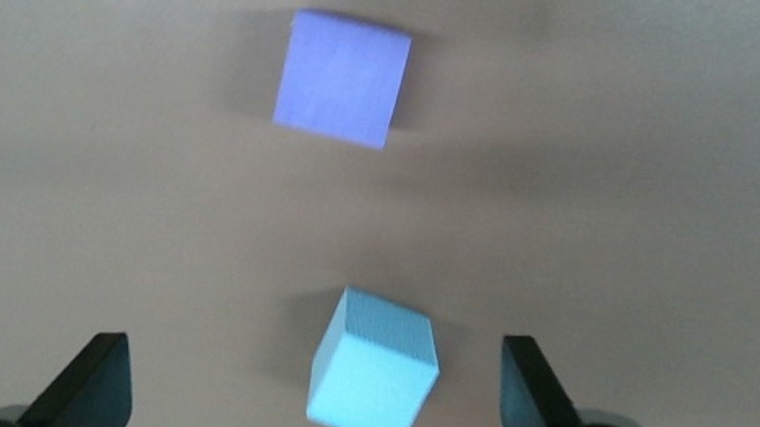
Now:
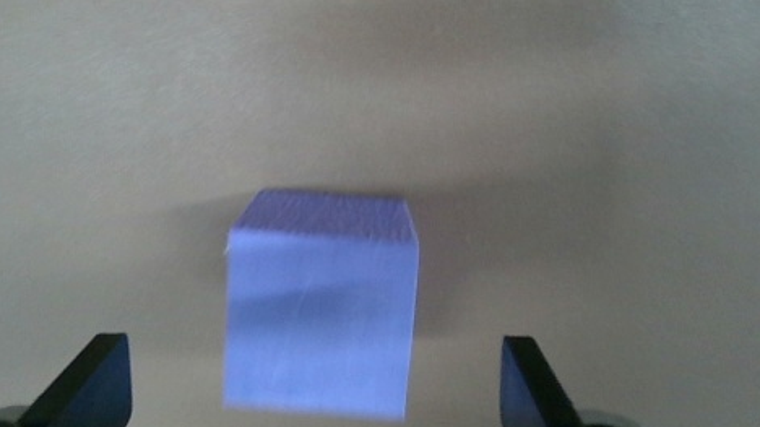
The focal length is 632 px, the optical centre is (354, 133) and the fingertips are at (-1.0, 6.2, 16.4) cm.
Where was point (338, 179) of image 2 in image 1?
[363, 8]
